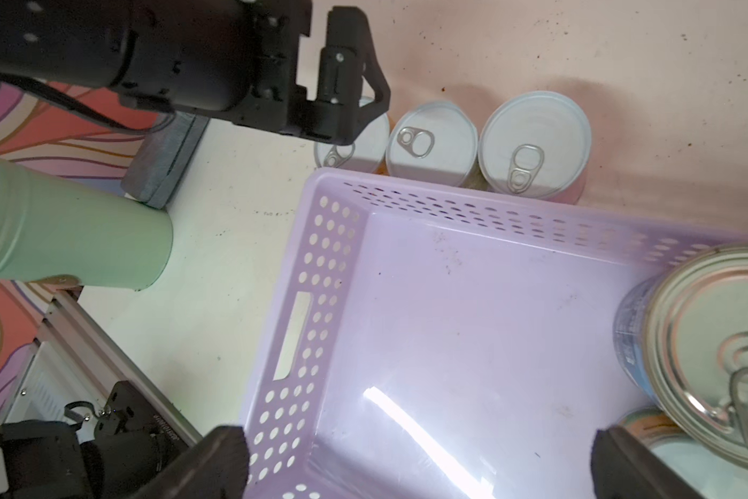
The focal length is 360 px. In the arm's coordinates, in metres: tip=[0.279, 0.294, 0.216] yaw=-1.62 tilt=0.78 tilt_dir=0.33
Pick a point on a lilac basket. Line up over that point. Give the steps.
Lilac basket: at (440, 383)
Going straight down, the gripper lands at: (517, 379)
Gap right in the picture ≈ -0.063 m
Gap up in the picture ≈ -0.006 m
Picture right, in the arm's axes = (cos(yaw), sin(yaw)) = (cos(-1.62), sin(-1.62)) = (-0.049, -0.999)
Picture up, in the arm's axes = (-sin(yaw), cos(yaw)) = (0.999, -0.049)
Move = gap right × picture right + gap up × picture up = -0.063 × (-0.049, -0.999) + (-0.006) × (0.999, -0.049) = (-0.003, 0.063) m
Goal = tip + move = (0.279, 0.294) + (-0.003, 0.063) = (0.276, 0.357) m
Distance to move = √((-0.003)² + 0.063²) = 0.063 m
Lined up before the move (within 0.02 m)? 0.063 ≥ 0.02, so no
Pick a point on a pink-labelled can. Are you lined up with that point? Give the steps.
Pink-labelled can: at (537, 133)
Going straight down, the gripper lands at: (517, 379)
Gap right in the picture ≈ 0.029 m
Gap up in the picture ≈ 0.159 m
Picture right, in the arm's axes = (cos(yaw), sin(yaw)) = (cos(-1.62), sin(-1.62)) = (-0.049, -0.999)
Picture up, in the arm's axes = (-sin(yaw), cos(yaw)) = (0.999, -0.049)
Move = gap right × picture right + gap up × picture up = 0.029 × (-0.049, -0.999) + 0.159 × (0.999, -0.049) = (0.157, -0.037) m
Goal = tip + move = (0.279, 0.294) + (0.157, -0.037) = (0.436, 0.257) m
Distance to move = √(0.157² + (-0.037)²) = 0.161 m
Lined up (within 0.02 m)? 0.161 ≥ 0.02, so no
